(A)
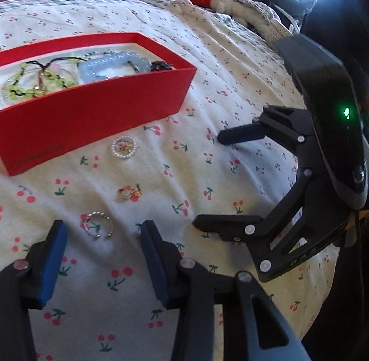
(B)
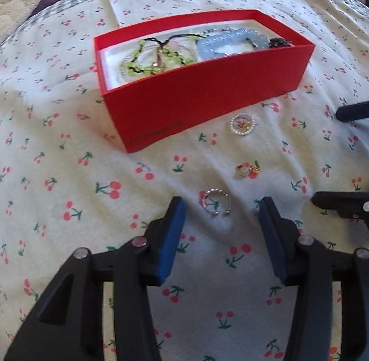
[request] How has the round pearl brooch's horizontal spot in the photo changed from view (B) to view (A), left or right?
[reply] left
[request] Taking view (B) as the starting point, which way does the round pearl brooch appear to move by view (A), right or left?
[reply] left
